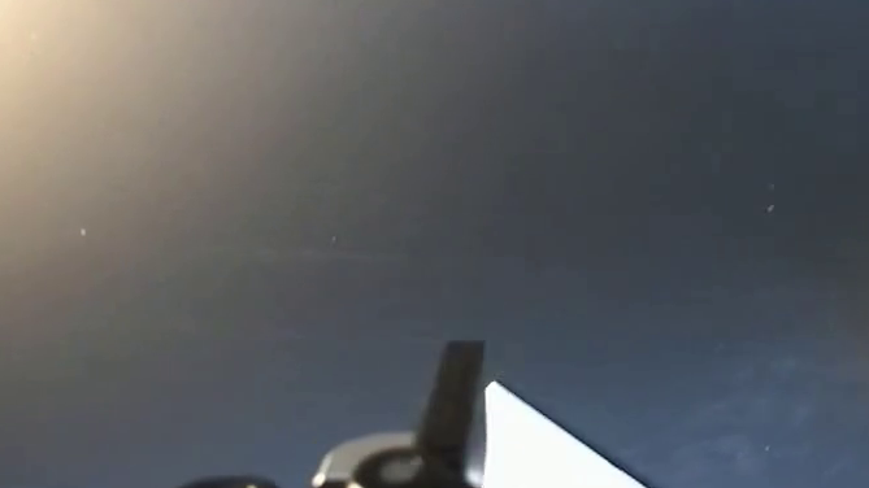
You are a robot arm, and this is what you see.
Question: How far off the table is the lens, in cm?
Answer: 44.9 cm

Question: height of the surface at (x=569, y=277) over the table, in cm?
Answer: 0.0 cm

